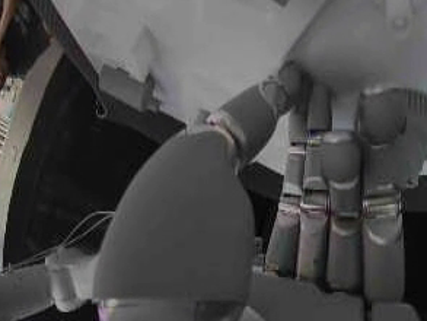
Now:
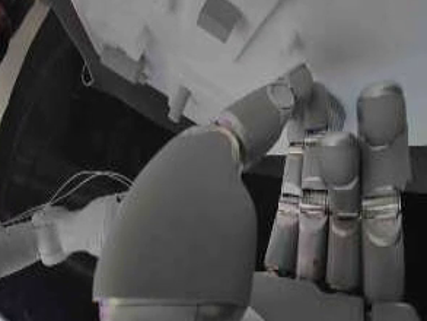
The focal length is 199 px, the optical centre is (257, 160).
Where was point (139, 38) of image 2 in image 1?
[139, 47]
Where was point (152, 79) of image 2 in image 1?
[165, 105]
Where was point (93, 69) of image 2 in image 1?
[105, 100]
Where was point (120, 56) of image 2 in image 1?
[122, 77]
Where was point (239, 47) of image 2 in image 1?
[297, 32]
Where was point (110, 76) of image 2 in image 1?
[119, 106]
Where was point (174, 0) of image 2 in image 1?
out of view
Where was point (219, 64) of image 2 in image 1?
[257, 71]
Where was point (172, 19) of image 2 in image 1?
[183, 7]
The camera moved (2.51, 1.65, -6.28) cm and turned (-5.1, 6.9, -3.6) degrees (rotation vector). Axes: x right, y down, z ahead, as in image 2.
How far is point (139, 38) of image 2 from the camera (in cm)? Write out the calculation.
Match in image 1: (139, 47)
Lens distortion: too large to triangulate
Estimated depth ≈ 16.7 cm
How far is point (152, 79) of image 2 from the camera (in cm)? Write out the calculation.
Match in image 1: (165, 105)
Lens distortion: too large to triangulate
Estimated depth ≈ 29.2 cm
